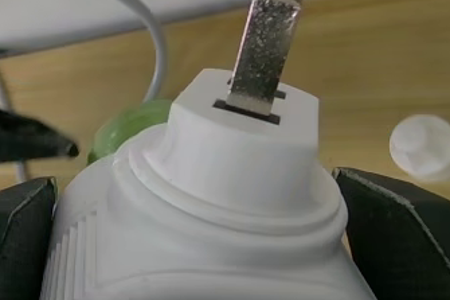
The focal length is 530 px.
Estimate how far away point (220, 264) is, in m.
0.07
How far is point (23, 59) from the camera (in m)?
0.43
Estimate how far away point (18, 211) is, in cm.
7.9
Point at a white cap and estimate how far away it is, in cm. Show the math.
Pixel: (426, 145)
Edges: (427, 115), (427, 180)
Apparent size = 180 - 115 = 65 px
True size ≈ 2.8 cm
Distance from the camera = focal length · true size / apparent size = 530 · 2.8 / 65 = 22.8 cm
